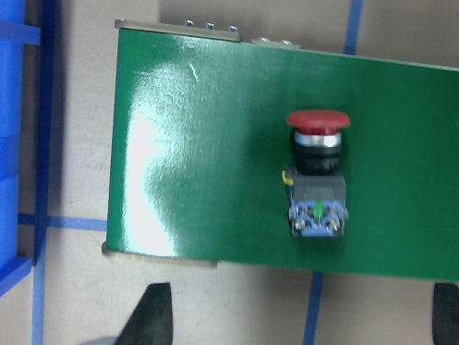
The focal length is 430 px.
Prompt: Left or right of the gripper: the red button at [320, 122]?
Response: Right, judging by the image.

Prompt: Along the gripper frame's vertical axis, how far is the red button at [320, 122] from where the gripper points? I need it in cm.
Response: Shift 5.4cm up.

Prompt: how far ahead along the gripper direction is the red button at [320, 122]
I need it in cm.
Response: Looks like 12.5cm.

